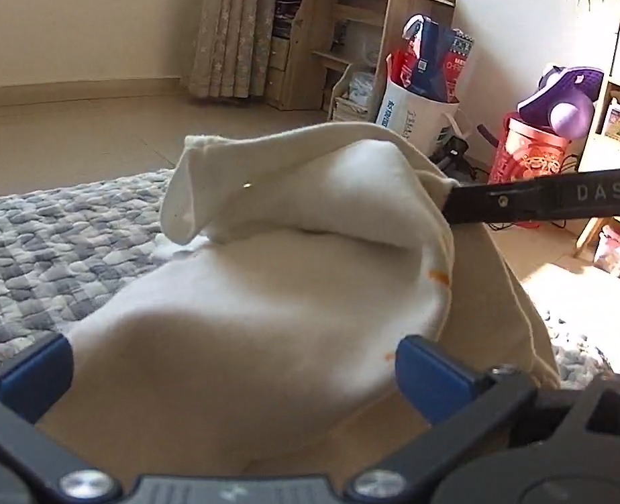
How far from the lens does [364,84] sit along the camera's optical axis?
2.131 m

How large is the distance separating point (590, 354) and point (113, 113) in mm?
2073

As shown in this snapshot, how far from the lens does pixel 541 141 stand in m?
1.560

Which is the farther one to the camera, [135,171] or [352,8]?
[352,8]

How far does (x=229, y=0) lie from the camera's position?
6.938 feet

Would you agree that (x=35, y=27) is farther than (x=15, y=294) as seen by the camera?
Yes

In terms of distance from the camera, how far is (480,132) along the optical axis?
6.276 feet

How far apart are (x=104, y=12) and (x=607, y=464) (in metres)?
2.452

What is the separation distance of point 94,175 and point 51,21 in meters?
1.014

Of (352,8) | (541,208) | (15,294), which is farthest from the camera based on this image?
(352,8)

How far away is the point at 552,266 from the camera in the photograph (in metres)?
1.539

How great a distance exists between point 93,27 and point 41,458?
2.407 meters

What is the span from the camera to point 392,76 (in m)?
1.900

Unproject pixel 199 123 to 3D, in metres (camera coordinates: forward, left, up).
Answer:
(2.067, 0.467, 0.550)

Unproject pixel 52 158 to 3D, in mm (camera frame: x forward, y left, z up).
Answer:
(1488, 848, 309)

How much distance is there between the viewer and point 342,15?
2.371m

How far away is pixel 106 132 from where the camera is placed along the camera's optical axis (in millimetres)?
1787

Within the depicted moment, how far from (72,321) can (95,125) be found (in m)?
1.777

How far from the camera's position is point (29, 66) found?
188.5 centimetres

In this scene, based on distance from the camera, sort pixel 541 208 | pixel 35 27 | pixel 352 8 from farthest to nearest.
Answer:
pixel 352 8 > pixel 35 27 > pixel 541 208

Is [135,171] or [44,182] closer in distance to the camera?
[44,182]

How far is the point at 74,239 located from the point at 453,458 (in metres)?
0.362

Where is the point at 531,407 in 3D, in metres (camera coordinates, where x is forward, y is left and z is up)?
(0.087, -0.043, -0.030)
